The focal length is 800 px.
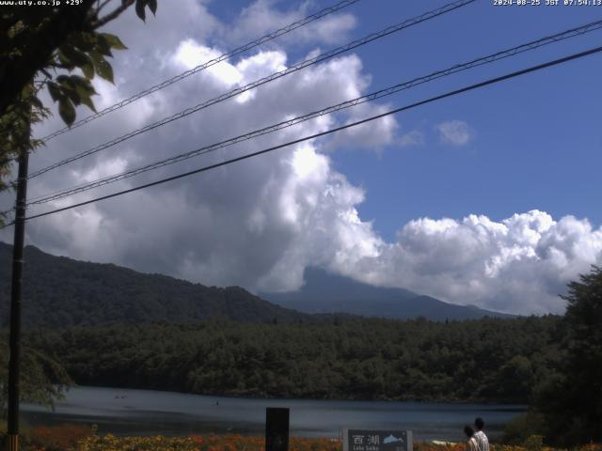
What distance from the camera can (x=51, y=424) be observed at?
1324 inches

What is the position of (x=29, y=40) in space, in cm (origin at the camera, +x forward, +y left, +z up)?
(347, 118, 80)

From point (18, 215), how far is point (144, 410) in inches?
1615

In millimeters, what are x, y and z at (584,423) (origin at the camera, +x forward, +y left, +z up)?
(27453, -9730, -6794)

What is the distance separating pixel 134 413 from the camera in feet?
161

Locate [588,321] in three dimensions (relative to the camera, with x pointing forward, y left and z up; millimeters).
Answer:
(30312, -10886, -3653)

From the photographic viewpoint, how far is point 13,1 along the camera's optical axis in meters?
3.51

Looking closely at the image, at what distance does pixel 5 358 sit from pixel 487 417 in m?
42.4

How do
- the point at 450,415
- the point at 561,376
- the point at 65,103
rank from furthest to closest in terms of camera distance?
the point at 450,415
the point at 561,376
the point at 65,103

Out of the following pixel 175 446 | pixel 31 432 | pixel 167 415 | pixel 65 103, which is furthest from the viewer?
pixel 167 415

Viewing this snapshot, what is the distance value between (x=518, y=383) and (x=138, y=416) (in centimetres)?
4274

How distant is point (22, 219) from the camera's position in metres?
16.3

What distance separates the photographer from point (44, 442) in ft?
67.5

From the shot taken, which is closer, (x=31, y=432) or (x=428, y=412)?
(x=31, y=432)

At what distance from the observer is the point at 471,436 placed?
1381cm

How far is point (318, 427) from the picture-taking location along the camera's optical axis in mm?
39469

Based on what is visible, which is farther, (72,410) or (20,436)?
(72,410)

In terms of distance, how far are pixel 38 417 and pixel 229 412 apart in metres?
16.4

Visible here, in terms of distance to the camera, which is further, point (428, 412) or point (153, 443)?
point (428, 412)

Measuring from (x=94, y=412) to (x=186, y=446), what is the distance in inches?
1299

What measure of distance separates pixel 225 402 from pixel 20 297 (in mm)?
58378

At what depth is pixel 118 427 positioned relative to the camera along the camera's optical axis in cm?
3534

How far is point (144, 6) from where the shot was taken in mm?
3668
